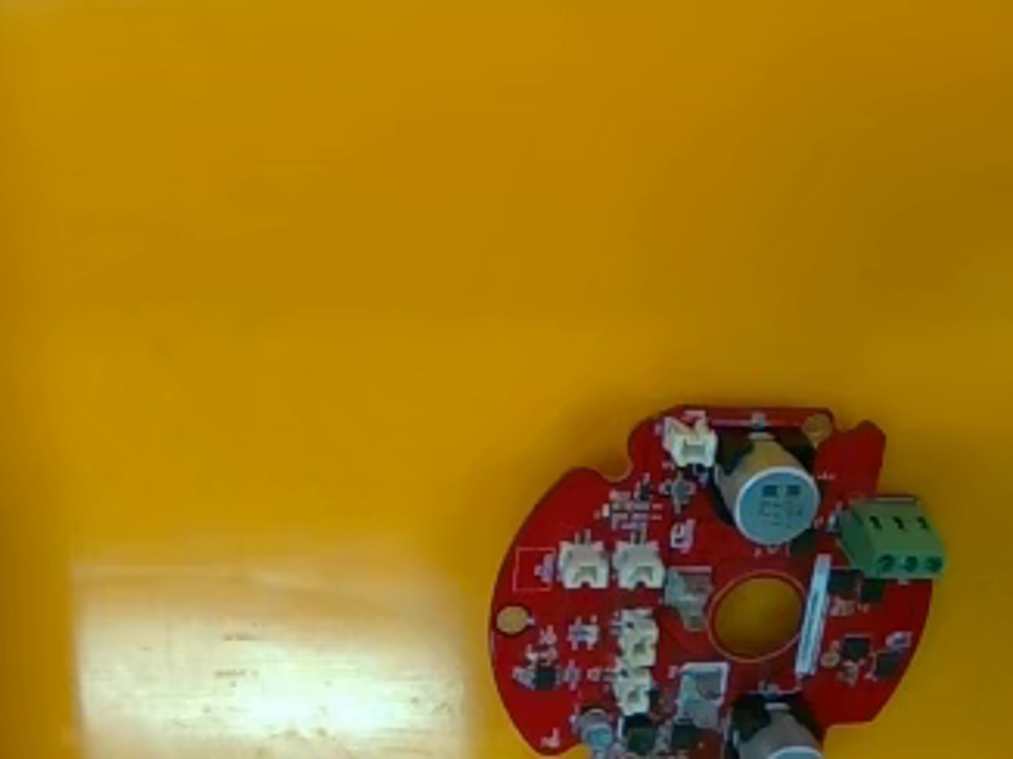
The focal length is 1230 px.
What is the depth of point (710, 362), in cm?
23.6
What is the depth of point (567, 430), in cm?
24.0
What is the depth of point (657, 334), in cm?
23.3
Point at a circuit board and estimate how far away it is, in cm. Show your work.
Location: (623, 623)
Endpoints: (492, 609), (927, 609)
Size in pixels = 927 − 492 = 435 px
Real size ≈ 9.0 cm
Distance = focal length × real size ÷ size in pixels = 1230 × 9.0 ÷ 435 = 25.4 cm
